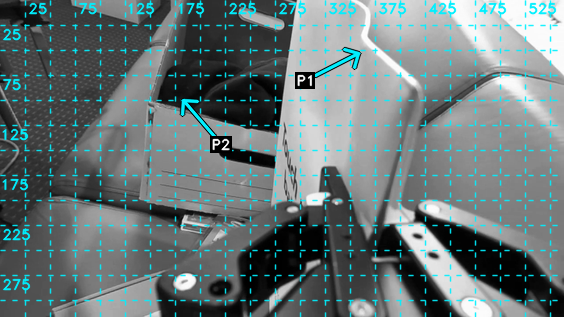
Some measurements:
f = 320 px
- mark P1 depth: 12.5 centimeters
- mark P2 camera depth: 51.7 centimeters
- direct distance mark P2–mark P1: 43.9 centimeters
